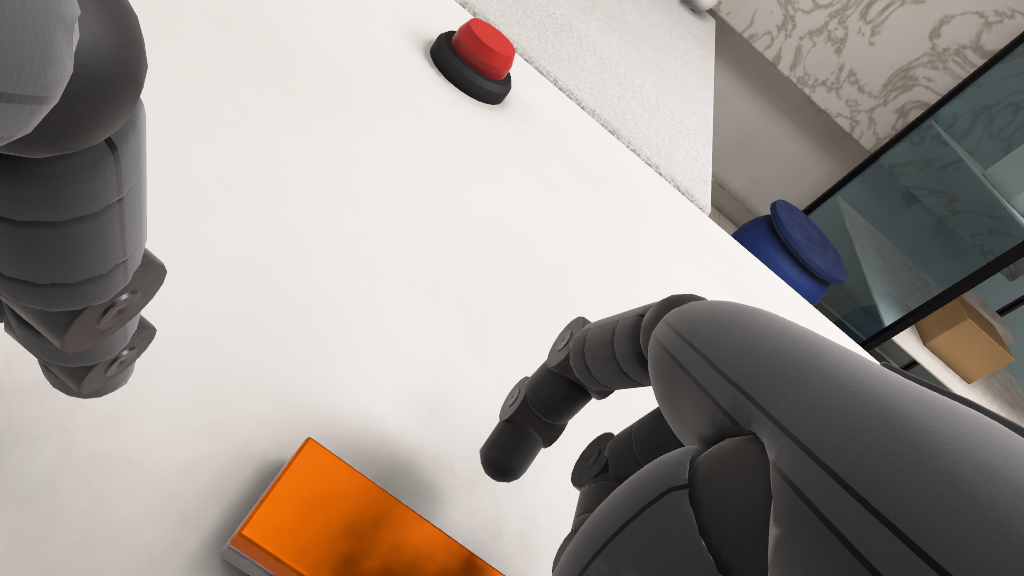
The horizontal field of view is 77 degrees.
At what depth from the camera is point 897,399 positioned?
0.075 m

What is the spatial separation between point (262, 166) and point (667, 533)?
21.8 centimetres

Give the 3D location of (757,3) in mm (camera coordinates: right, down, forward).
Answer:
(903, -1047, 2365)

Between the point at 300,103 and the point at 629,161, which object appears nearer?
the point at 300,103

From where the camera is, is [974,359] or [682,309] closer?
[682,309]

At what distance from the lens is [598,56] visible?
1.096 meters

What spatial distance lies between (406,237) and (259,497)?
0.131 metres

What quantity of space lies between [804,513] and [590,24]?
4.082ft

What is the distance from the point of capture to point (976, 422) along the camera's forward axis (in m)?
0.072

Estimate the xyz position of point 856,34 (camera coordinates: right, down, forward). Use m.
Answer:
(1.250, -0.920, 2.333)

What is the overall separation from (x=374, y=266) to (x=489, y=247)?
0.071 meters

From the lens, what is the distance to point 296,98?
28.8 centimetres

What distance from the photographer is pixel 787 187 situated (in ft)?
9.273

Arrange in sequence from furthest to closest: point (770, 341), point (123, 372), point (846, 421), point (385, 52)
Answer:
point (385, 52)
point (123, 372)
point (770, 341)
point (846, 421)

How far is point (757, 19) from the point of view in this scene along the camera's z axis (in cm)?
239.2

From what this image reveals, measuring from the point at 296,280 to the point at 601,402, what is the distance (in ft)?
0.455

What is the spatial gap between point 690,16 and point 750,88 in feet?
2.726

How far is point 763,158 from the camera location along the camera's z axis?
278.9cm

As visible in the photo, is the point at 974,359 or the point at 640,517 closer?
the point at 640,517

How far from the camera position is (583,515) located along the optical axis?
0.513 ft

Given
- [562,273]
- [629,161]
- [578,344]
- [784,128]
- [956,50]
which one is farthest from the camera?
[784,128]

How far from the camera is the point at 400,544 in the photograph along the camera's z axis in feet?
0.554

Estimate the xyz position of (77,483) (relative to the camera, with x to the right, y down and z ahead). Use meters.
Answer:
(-0.099, 0.045, 0.147)
